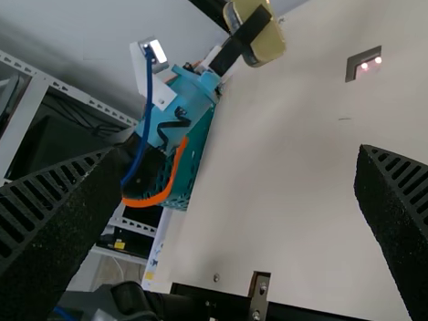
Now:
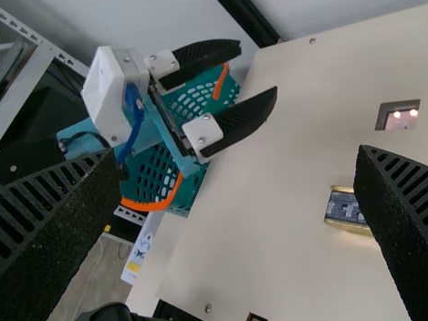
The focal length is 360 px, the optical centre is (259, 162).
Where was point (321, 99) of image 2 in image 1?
[295, 69]
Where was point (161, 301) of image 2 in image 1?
[174, 284]
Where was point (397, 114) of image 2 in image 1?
[364, 65]
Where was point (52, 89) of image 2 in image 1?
[51, 117]
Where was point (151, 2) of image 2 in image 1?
[130, 15]
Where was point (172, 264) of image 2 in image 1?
[180, 248]
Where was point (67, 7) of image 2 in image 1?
[54, 37]
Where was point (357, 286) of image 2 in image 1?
[347, 221]
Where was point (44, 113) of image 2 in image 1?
[46, 140]
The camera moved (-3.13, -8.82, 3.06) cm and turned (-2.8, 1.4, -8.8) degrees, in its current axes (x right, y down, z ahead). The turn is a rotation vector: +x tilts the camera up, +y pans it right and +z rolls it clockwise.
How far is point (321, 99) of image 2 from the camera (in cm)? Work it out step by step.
Match in image 1: (295, 69)
Lens distortion: small
With the camera's turn undone = (295, 69) rotated by (2.8, -1.4, 8.8) degrees = (302, 56)
Shift in y = 56 - 99 = -43 px
Pixels from centre = 56 - 162 = -106 px
Depth = (focal length × move down - pixels from centre × move ahead) / shift = (360 × (-8.82) - (-106) × 3.06) / (-43) = (-3175.2 - (-324.36)) / (-43) = -2850.84 / (-43) = 66.3 cm
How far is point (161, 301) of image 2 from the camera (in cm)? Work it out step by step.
Match in image 1: (174, 284)
Lens distortion: small
With the camera's turn undone = (174, 284) rotated by (2.8, -1.4, 8.8) degrees = (150, 251)
Shift in y = 251 - 301 = -50 px
Pixels from centre = 251 - 162 = 89 px
Depth = (focal length × move down - pixels from centre × move ahead) / shift = (360 × (-8.82) - 89 × 3.06) / (-50) = (-3175.2 - 272.34) / (-50) = -3447.54 / (-50) = 69.0 cm
